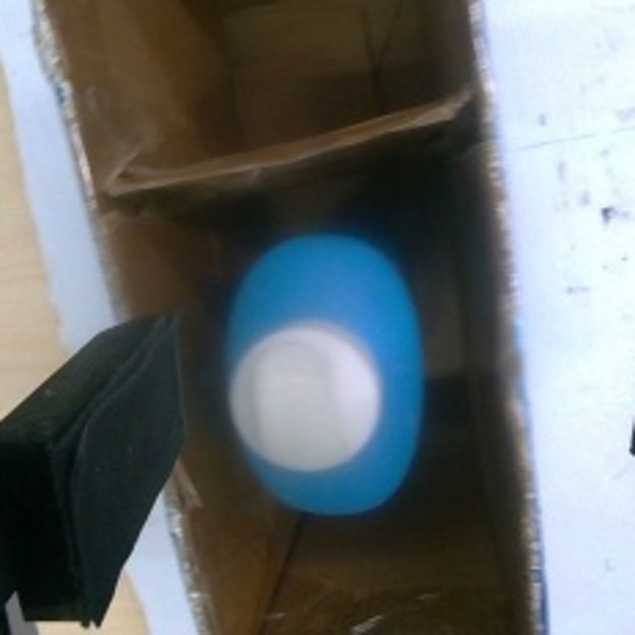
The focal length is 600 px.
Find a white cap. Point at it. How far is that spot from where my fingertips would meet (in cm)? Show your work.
Where the fingertips would meet: pixel (398, 346), depth ≈ 11.4 cm
White cap: pixel (305, 384), depth ≈ 13.0 cm
Ahead = object depth - fingertip depth = 13.0 - 11.4 = 1.6 cm
Right of the fingertips ≈ -1.9 cm
Down from the fingertips ≈ 0.9 cm
Distance = √(ahead² + right² + down²) = √(1.6² + (-1.9)² + 0.9²) = 2.6 cm
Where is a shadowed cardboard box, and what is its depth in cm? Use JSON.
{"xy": [277, 97], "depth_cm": 30.2}
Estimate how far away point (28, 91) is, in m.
0.324
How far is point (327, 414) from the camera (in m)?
0.130
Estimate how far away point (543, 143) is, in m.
0.298
